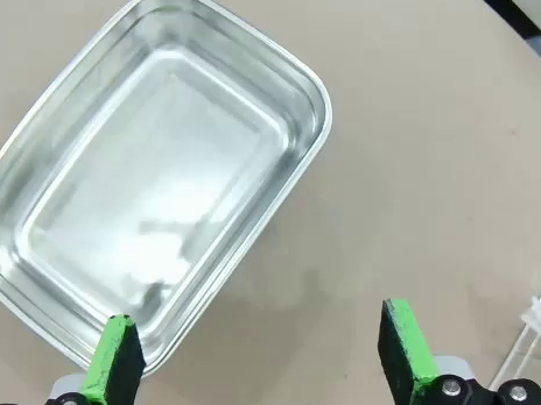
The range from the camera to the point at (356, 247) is 26 centimetres.
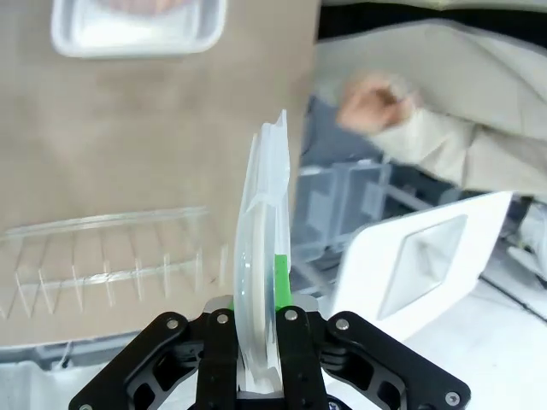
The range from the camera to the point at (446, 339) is 155 centimetres.
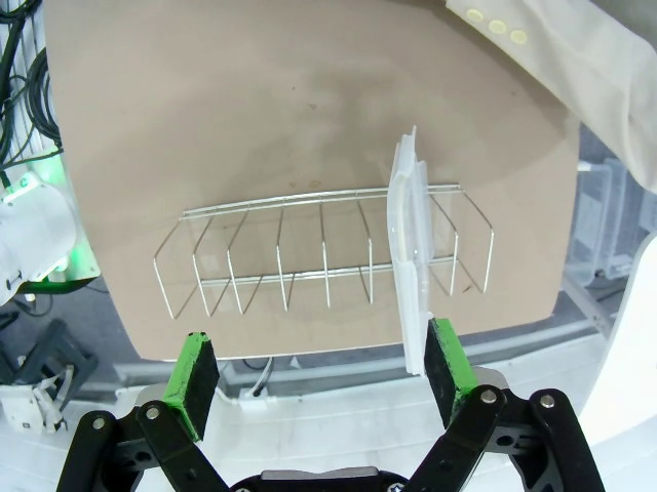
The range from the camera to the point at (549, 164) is 37 centimetres.
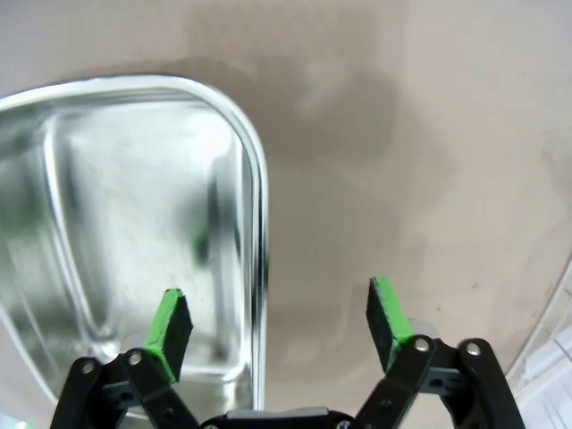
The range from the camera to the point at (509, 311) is 19 centimetres.
